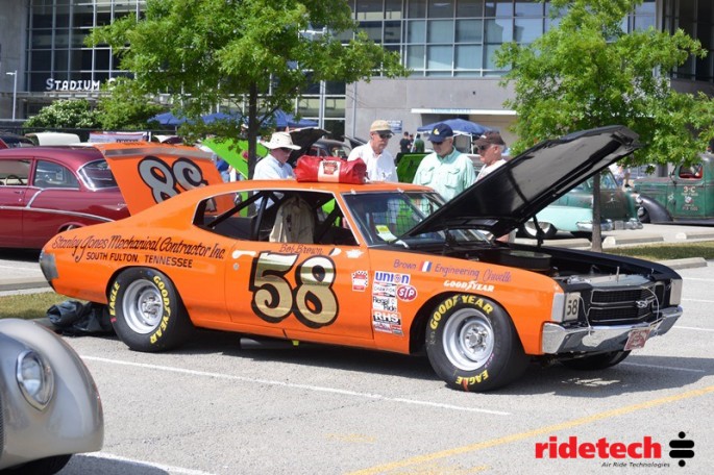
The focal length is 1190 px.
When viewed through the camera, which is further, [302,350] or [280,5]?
[280,5]

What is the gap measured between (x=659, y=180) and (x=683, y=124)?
1157cm

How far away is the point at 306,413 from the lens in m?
7.52

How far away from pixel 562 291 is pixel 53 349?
147 inches

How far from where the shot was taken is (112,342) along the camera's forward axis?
10156mm

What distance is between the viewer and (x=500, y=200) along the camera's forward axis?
29.2 feet

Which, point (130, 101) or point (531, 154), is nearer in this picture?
point (531, 154)

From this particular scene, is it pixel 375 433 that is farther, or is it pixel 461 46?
pixel 461 46

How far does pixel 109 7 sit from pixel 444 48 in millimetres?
18248

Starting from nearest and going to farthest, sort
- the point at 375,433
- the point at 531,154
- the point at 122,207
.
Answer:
1. the point at 375,433
2. the point at 531,154
3. the point at 122,207

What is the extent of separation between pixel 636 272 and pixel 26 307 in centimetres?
582

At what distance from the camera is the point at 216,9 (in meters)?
16.5

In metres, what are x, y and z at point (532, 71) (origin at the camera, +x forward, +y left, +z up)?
(19.14, -2.82, 2.68)

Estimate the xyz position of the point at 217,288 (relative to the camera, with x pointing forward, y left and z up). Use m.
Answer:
(9.21, 1.08, -0.39)

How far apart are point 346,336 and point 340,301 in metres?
0.28

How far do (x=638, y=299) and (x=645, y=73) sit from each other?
11.6 meters

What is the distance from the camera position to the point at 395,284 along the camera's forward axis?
8430 millimetres

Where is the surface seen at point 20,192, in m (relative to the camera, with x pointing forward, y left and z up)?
(16.17, 4.59, 0.62)

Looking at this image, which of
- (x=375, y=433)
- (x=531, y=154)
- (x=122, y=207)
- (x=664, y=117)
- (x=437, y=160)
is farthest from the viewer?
(x=664, y=117)

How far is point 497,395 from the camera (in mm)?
8141

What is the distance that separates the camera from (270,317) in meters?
9.00

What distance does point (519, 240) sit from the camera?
22141mm

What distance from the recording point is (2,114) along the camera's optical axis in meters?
62.5
